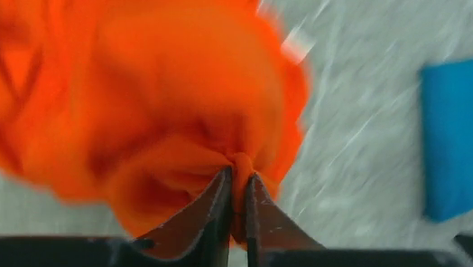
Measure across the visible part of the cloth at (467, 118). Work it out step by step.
Physical span ≈ 21.9 cm
Edge pixels: (467, 61), (467, 211)
Apparent span = 211 − 61 = 150 px
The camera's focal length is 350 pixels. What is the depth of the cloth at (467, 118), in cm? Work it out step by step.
Distance = focal length × physical span / apparent span = 350 × 21.9 / 150 = 51.1 cm
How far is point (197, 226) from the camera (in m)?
0.088
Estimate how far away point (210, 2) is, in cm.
27.3
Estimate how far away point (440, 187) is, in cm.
48.2
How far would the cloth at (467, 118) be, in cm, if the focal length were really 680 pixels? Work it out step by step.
Distance = focal length × physical span / apparent span = 680 × 21.9 / 150 = 99.3 cm
